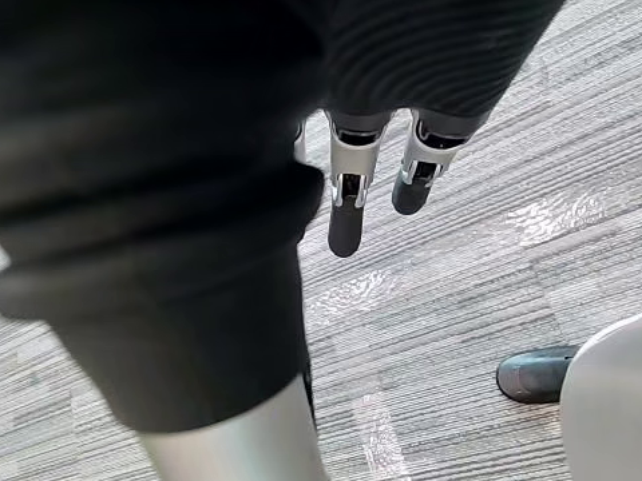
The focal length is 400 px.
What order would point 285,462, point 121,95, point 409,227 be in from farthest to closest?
point 409,227 → point 285,462 → point 121,95

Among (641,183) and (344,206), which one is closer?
(344,206)

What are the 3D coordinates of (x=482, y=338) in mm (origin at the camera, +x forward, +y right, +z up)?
(533, 216, -133)

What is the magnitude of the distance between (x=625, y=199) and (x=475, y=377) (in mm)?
295

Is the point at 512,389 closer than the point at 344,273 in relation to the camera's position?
Yes

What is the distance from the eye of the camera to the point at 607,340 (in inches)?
6.72

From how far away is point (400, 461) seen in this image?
0.537 metres

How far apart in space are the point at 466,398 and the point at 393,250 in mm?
229

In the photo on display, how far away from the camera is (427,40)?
0.207 feet

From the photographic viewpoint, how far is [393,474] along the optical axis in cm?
53.6

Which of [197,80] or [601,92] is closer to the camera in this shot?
[197,80]

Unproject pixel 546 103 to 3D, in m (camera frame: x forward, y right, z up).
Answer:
(0.581, 0.318, 0.192)

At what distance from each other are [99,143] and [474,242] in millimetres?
579

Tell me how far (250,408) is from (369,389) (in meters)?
0.559

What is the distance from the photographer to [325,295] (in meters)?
0.639

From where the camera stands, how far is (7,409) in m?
0.946

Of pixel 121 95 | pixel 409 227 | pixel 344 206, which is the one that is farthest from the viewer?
pixel 409 227

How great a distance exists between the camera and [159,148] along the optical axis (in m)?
0.041

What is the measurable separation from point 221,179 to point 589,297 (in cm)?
57.7

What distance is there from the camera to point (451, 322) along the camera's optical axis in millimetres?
553

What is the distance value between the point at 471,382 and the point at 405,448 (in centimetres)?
12.9

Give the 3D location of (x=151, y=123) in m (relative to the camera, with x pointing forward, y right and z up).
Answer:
(0.041, -0.017, 0.012)

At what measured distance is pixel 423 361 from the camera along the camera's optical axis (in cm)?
55.5
